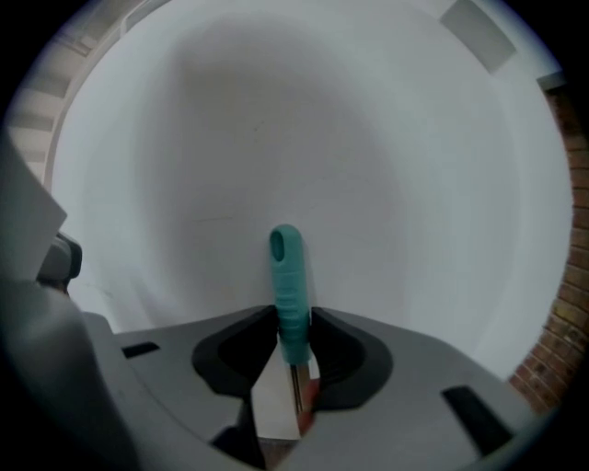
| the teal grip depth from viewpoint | 9.4 cm |
